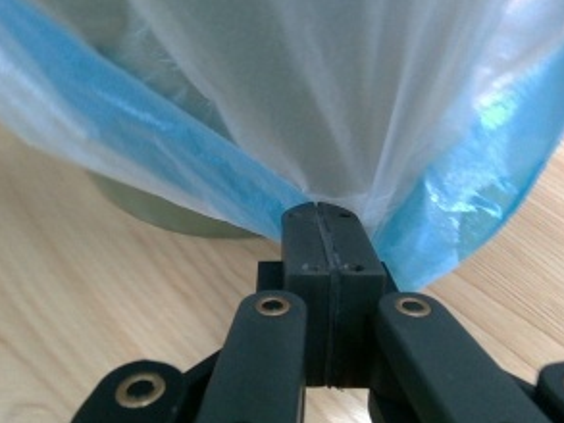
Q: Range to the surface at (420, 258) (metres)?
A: 0.112 metres
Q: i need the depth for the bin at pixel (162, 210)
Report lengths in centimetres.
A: 15.8 centimetres
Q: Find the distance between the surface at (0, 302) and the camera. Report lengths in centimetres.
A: 14.2 centimetres
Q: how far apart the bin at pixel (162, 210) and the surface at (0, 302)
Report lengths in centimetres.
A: 6.3 centimetres
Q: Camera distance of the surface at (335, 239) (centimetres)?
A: 9.1 centimetres
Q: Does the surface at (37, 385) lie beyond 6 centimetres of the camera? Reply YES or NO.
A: YES
